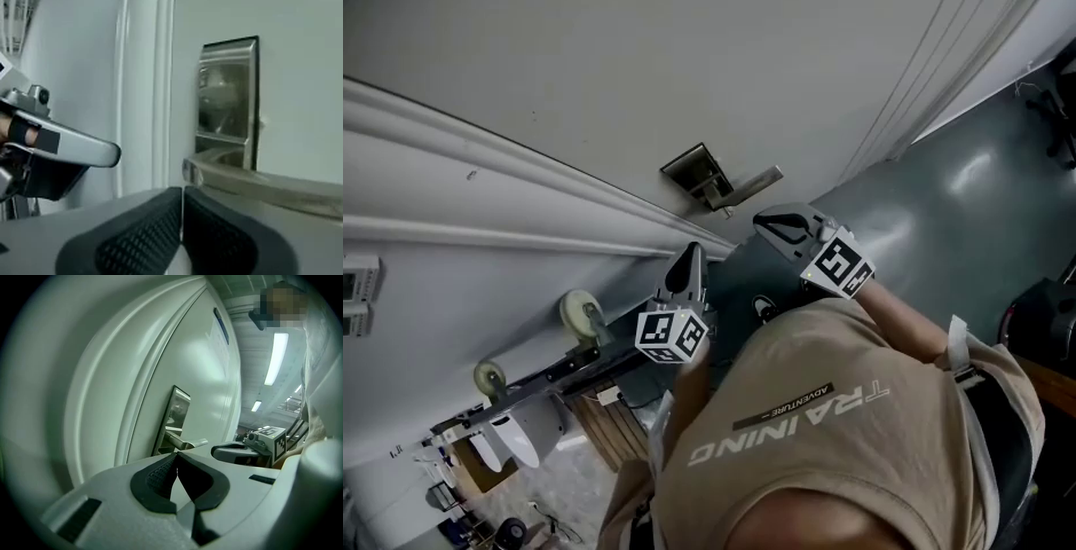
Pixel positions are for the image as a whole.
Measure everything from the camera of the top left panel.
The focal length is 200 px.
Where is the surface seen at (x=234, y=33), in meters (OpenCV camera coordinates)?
(0.069, -0.109, 0.185)

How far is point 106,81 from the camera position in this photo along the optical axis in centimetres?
40.7

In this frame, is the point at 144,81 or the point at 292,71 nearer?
the point at 292,71

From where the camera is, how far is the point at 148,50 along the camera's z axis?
0.278m

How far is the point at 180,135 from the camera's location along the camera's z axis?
0.266m

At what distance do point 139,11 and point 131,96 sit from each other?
0.464ft

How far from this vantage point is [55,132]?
166 millimetres

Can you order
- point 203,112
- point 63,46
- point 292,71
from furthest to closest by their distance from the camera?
point 63,46, point 203,112, point 292,71

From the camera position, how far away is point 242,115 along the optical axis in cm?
18.4

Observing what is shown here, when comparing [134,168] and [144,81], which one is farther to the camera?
[134,168]

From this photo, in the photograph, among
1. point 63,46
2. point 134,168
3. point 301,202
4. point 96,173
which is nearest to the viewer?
point 301,202

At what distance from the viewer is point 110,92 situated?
394 mm

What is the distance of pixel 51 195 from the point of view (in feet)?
0.673

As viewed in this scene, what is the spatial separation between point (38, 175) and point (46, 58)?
1.186 metres

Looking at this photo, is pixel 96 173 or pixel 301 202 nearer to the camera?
pixel 301 202

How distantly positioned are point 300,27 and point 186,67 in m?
0.143

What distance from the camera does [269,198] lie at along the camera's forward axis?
11.8cm

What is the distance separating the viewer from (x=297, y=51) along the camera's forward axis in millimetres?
143

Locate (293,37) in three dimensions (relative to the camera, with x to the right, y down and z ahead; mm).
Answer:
(111, -85, 142)

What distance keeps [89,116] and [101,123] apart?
8.0 centimetres

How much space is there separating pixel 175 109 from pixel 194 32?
106 mm

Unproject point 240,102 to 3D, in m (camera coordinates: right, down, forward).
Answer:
(0.067, -0.032, 0.184)

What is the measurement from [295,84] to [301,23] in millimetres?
57
